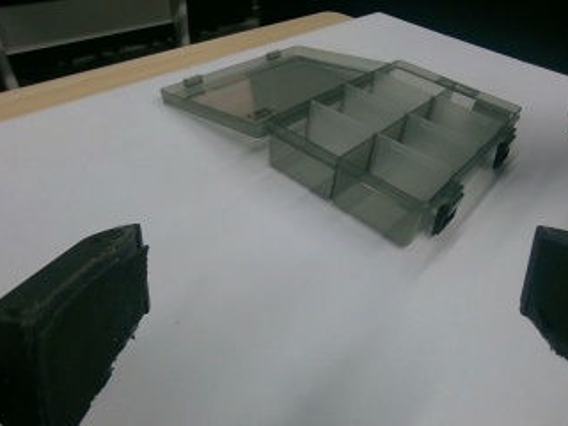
Is the surface at [4, 268] farther from the camera than the box @ [386, 134]?
nope
Distance of the surface at [155, 197] from the lens? Roughly is fine. Tell me briefly.
It's 27 cm away.
Work out how much farther the surface at [139, 187] lies from the camera than the surface at [432, 327] does. Roughly is fine. Tell me briefly.
My estimate is 7 cm.
Between the surface at [403, 236] and the box @ [386, 134], what's the distance? Roughly is fine. Tell me briefly.
They're about 9 cm apart.
Can you tell me which is farther away, the surface at [403, 236] or the surface at [448, 134]? Tell me briefly.
The surface at [448, 134], it's more distant.
does the surface at [437, 283] sit further than 46 cm away from the lens
nope
Report the point-to-point distance between the surface at [155, 197] and the surface at [437, 283]. Roughly is fine. Tell me briefly.
I'd say 20 cm.
